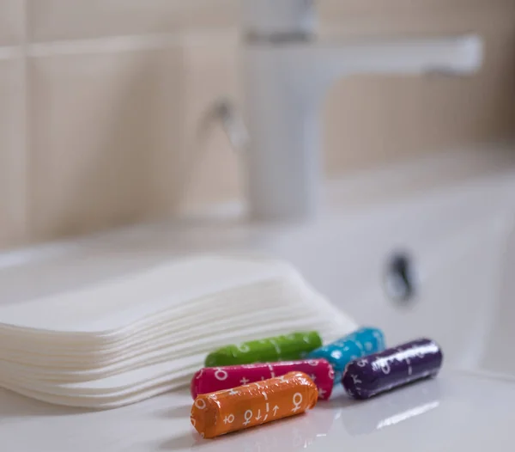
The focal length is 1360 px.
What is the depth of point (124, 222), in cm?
68.7
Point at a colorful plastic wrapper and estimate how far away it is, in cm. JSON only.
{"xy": [263, 373], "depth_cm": 47.0}
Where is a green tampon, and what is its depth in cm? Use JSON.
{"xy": [266, 350], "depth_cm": 49.0}
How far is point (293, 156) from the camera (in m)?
0.678
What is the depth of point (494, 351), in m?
0.722
